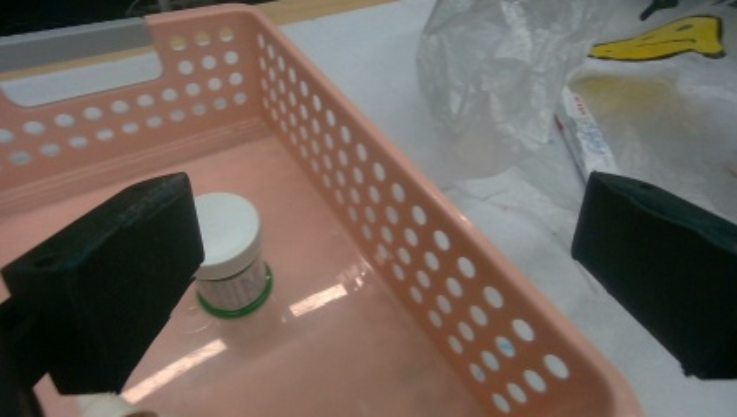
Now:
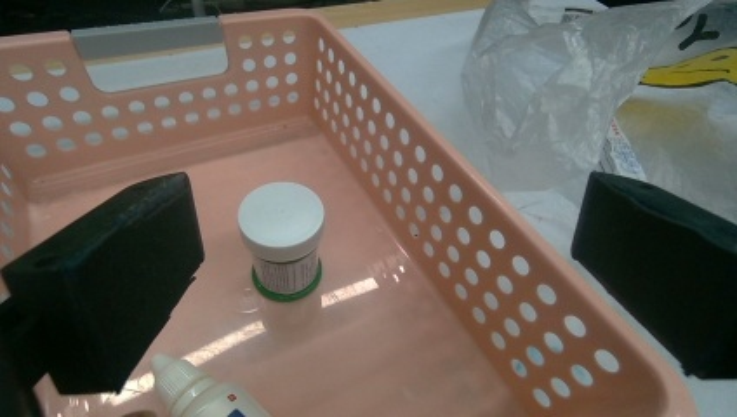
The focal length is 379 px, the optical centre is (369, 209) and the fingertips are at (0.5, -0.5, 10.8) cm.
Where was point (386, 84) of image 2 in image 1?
[324, 79]
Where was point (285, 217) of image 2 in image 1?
[218, 231]
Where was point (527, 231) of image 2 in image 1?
[469, 231]
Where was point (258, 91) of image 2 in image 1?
[200, 94]
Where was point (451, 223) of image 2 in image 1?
[398, 223]
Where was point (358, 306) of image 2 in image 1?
[311, 316]
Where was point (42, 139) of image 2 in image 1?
out of view
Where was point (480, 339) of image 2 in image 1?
[439, 343]
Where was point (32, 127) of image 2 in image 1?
out of view
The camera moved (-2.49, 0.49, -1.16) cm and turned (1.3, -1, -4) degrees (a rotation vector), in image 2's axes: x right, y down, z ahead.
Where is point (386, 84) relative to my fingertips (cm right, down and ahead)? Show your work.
Match in image 1: (324, 79)
Lens distortion: small
Corrected for the turn = (324, 79) rotated by (-1.3, 1, 4) degrees = (340, 86)
Disparity in x = 340 - 386 = -46 px
Pixels from centre = 340 - 369 = -29 px
Depth = (focal length * move right - pixels from centre * move ahead) / disparity = (379 * (-2.49) - (-29) * (-1.16)) / (-46) = (-943.71 - 33.64) / (-46) = -977.35 / (-46) = 21.2 cm
Right of the camera = (x - centre x) * depth / focal length = (386 - 369) * 21.2 / 379 = 1.0 cm
Down from the camera = (y - centre y) * depth / focal length = (84 - 209) * 21.2 / 379 = -7.0 cm
From the fingertips = (right, down, depth) - fingertips = (1.0, -7.0, 21.2) - (0.5, -0.5, 10.8) = (0.5, -6.5, 10.4) cm
Would closing now pinch that exact spot? no
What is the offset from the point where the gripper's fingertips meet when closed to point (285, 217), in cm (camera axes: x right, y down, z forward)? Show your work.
Match in image 1: (218, 231)
Lens distortion: small
Corrected for the turn = (218, 231) rotated by (-1.3, 1, 4) degrees = (224, 229)
Disparity in x = 224 - 285 = -61 px
Pixels from centre = 224 - 369 = -145 px
Depth = (focal length * move right - pixels from centre * move ahead) / disparity = (379 * (-2.49) - (-145) * (-1.16)) / (-61) = (-943.71 - 168.2) / (-61) = -1111.91 / (-61) = 18.2 cm
Right of the camera = (x - centre x) * depth / focal length = (285 - 369) * 18.2 / 379 = -4.0 cm
Down from the camera = (y - centre y) * depth / focal length = (217 - 209) * 18.2 / 379 = 0.4 cm
From the fingertips = (right, down, depth) - fingertips = (-4.0, 0.4, 18.2) - (0.5, -0.5, 10.8) = (-4.5, 0.9, 7.4) cm
Would closing now pinch that exact spot? no
